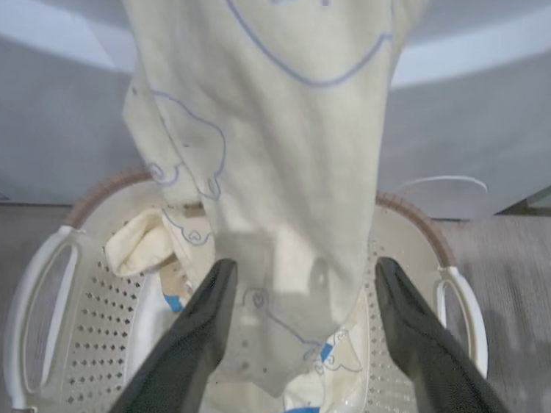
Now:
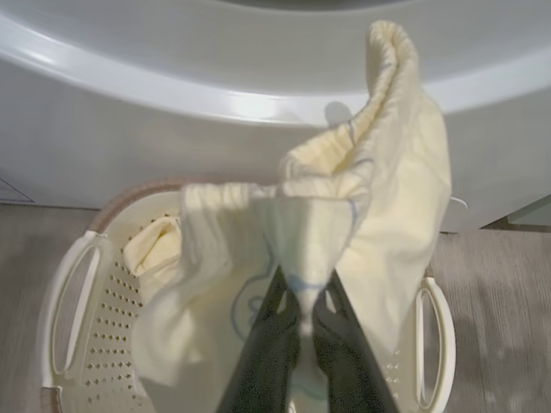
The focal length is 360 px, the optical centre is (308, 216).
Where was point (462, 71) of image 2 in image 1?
[496, 17]
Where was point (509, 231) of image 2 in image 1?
[524, 217]
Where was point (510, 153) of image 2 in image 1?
[544, 120]
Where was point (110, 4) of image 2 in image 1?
out of view
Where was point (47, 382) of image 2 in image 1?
[18, 403]
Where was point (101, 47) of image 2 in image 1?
out of view
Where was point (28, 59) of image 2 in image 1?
out of view
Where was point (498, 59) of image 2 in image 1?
[540, 0]
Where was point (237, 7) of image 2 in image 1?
out of view
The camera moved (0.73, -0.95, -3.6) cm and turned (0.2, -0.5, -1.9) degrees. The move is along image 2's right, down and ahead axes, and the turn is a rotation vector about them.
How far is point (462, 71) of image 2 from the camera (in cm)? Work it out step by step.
In image 1: (496, 17)
Lens distortion: too large to triangulate
Depth ~ 20.9 cm
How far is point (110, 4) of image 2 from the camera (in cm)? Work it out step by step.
In image 1: out of view, so can't triangulate
Depth ~ 17.4 cm
